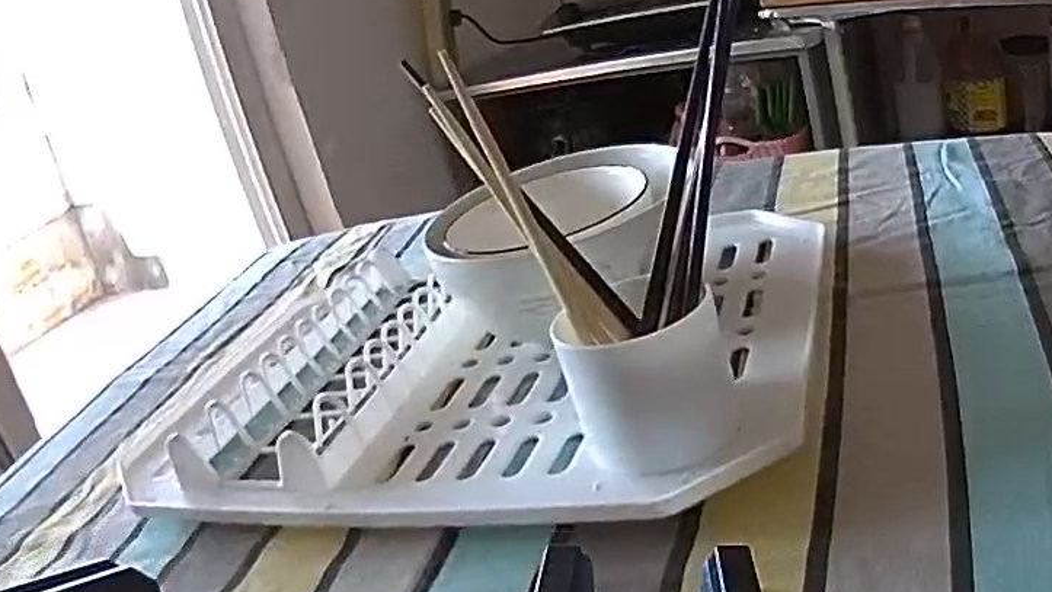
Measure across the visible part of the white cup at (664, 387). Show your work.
Real span ≈ 6.3 cm
Edges: (572, 398), (732, 379)
Span in the image = √((732 − 572)² + (398 − 379)²) = 161 px
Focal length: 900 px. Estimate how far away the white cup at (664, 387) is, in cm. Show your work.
Depth = focal length × real span / span in the image = 900 × 6.3 / 161 = 35.2 cm
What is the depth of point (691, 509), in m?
0.349
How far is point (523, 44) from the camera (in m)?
1.708
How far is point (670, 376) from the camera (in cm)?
33.9
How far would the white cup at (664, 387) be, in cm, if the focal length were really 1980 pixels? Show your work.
Depth = focal length × real span / span in the image = 1980 × 6.3 / 161 = 77.5 cm
